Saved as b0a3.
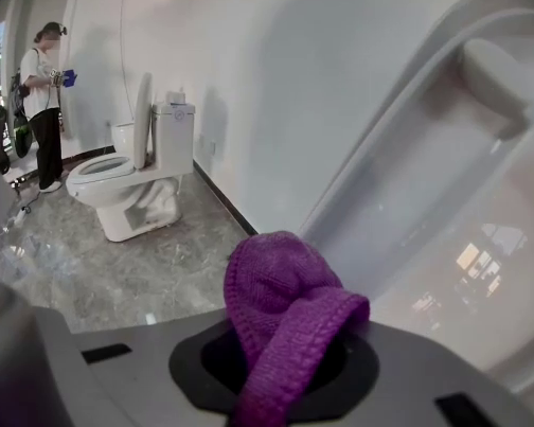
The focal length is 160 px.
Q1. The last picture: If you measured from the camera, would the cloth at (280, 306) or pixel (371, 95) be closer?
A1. The cloth at (280, 306)

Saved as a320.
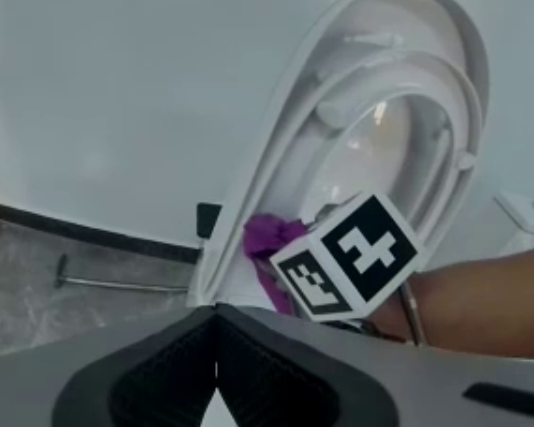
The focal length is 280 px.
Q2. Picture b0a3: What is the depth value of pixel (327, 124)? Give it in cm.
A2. About 47 cm

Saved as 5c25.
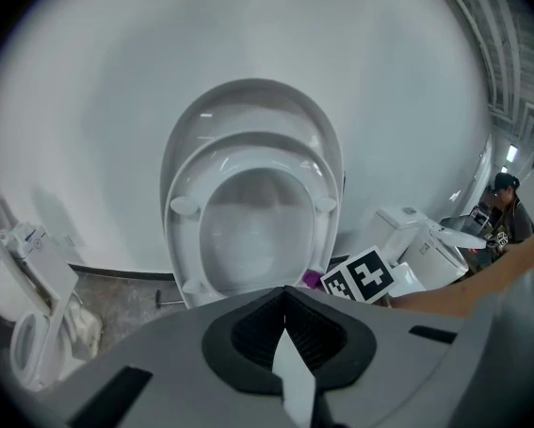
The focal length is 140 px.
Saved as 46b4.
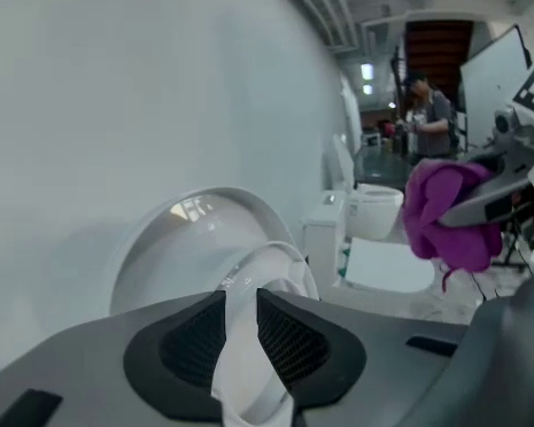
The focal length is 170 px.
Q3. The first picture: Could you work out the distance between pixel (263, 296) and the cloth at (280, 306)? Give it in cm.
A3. About 1 cm

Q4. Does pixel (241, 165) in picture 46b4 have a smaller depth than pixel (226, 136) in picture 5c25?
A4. No

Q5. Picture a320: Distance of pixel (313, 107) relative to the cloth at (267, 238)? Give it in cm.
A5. About 16 cm

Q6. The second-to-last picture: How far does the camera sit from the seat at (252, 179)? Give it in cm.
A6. About 28 cm

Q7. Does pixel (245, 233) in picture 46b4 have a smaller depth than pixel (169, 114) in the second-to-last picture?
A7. Yes

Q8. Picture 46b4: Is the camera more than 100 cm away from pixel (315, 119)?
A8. Yes

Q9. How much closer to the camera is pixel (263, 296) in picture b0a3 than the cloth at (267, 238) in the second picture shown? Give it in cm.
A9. 26 cm

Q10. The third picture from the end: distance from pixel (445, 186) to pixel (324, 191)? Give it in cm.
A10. About 23 cm

